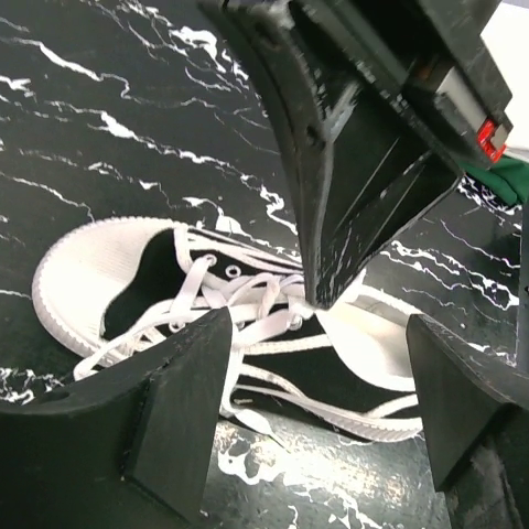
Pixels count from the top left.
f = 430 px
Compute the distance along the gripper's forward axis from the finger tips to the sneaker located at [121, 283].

About 2.4 in

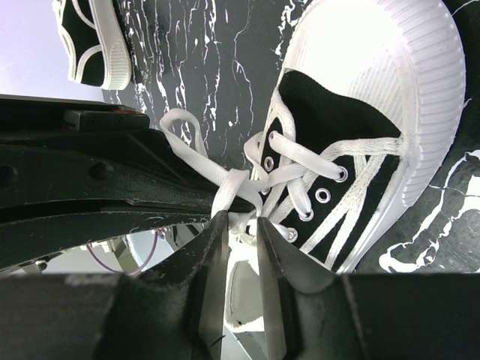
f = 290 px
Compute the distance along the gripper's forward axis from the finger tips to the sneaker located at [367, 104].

About 1.3 in

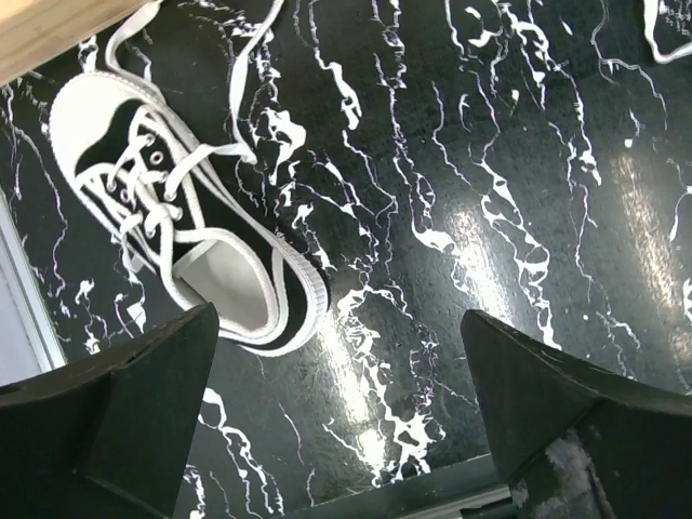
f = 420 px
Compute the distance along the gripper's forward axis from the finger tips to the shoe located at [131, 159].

About 5.9 in

